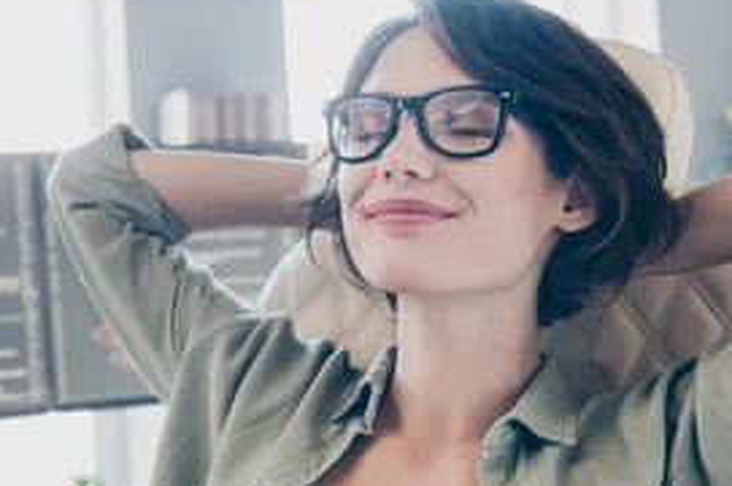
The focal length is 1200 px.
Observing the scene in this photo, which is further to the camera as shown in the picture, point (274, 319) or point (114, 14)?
point (114, 14)

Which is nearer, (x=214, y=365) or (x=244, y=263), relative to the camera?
(x=214, y=365)

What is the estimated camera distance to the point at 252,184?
1.39 meters

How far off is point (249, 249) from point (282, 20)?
2219mm

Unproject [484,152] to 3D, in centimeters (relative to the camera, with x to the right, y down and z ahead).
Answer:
(11, -8, 110)

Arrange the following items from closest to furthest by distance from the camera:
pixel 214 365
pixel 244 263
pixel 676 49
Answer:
pixel 214 365 < pixel 244 263 < pixel 676 49

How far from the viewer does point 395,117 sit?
1119mm

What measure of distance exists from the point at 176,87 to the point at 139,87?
0.39 feet

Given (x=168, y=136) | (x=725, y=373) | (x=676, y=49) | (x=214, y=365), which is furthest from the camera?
(x=676, y=49)

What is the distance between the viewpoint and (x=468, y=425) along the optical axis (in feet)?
3.89

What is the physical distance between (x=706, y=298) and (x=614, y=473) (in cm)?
24

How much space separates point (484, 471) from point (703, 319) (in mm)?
296

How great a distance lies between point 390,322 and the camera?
4.52ft

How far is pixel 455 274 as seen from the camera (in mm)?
1100

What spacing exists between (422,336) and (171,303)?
312 mm

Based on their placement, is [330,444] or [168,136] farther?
[168,136]

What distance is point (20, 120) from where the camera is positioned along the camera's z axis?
12.5 feet

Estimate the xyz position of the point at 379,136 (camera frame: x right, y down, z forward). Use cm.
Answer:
(1, -10, 114)

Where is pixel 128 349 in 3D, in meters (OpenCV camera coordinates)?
(-0.27, 0.12, 1.37)

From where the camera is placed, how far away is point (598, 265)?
121 cm

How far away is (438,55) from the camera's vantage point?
1135mm

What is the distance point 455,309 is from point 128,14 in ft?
9.02

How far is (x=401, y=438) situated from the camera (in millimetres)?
1195
